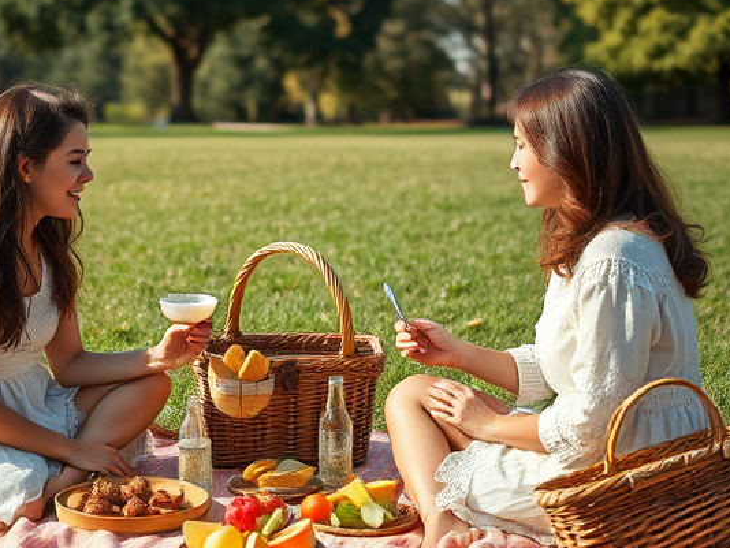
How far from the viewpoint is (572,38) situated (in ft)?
176

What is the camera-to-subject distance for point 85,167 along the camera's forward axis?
4.12 m

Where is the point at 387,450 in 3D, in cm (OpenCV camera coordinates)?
(10, 83, 493)

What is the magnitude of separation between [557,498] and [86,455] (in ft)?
6.37

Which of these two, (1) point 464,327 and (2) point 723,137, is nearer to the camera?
(1) point 464,327

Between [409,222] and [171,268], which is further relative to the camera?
[409,222]

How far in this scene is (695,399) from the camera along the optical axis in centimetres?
363

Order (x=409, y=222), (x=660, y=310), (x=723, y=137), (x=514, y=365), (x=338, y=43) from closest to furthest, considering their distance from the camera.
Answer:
1. (x=660, y=310)
2. (x=514, y=365)
3. (x=409, y=222)
4. (x=723, y=137)
5. (x=338, y=43)

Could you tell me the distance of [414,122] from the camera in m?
63.9

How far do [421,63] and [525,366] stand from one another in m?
56.9

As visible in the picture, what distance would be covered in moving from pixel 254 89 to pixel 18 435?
5887cm

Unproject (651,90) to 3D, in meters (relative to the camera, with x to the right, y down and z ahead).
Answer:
(15.74, -10.16, 57.78)

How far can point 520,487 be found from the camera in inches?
145

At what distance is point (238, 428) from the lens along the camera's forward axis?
464 cm

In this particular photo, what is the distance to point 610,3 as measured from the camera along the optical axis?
46543mm

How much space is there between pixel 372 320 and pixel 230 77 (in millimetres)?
56720

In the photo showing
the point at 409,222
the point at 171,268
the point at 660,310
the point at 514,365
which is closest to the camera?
the point at 660,310

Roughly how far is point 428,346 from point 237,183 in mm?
12357

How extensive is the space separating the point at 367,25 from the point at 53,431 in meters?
40.7

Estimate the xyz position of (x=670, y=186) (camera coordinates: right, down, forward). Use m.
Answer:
(1.14, -0.33, 3.93)

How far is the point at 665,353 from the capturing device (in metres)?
3.53

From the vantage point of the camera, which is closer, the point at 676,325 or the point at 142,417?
the point at 676,325

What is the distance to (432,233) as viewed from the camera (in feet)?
35.0
